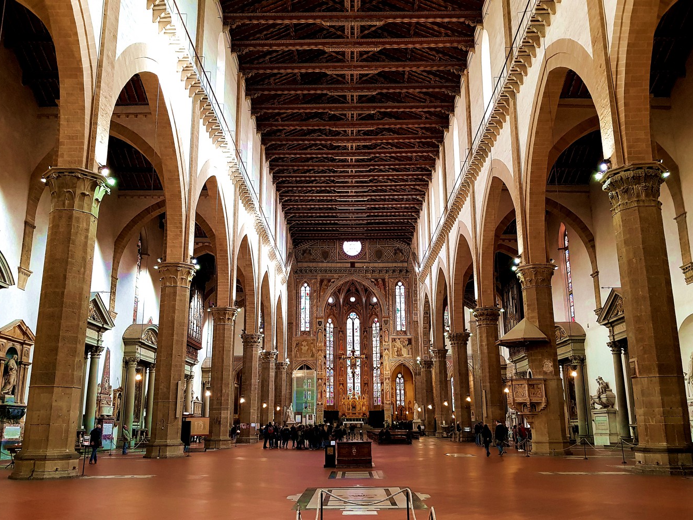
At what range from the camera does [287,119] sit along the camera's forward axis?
1305 inches

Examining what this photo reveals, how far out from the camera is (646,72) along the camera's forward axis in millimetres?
12226

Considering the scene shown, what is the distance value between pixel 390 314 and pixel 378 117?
851 inches

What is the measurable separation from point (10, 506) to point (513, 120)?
17.1 m

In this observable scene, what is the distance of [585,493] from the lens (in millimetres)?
9248

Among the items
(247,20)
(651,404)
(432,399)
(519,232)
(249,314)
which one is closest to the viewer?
(651,404)

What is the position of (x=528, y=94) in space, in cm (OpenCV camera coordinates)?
(538, -488, 1850)

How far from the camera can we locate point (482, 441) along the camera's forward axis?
81.6 feet

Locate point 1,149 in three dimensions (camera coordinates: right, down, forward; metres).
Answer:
(-10.39, -3.33, 19.02)

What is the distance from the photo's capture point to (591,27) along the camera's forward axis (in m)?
13.3

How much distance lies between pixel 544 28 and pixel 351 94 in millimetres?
14042

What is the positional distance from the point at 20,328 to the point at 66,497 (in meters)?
12.6

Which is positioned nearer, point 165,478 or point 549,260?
point 165,478

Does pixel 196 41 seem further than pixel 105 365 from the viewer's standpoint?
No

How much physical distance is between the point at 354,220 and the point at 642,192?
115 feet

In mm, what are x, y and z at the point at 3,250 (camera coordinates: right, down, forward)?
(-10280, -288, 18912)

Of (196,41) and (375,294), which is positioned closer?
(196,41)

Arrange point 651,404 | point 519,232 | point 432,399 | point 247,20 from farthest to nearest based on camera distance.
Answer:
point 432,399, point 247,20, point 519,232, point 651,404

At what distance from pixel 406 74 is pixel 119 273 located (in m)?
16.1

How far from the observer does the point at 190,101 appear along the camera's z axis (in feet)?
65.7

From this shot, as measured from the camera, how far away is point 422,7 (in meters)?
24.6

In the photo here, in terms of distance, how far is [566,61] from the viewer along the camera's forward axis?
15145 mm

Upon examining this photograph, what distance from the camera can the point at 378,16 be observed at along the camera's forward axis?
2346cm
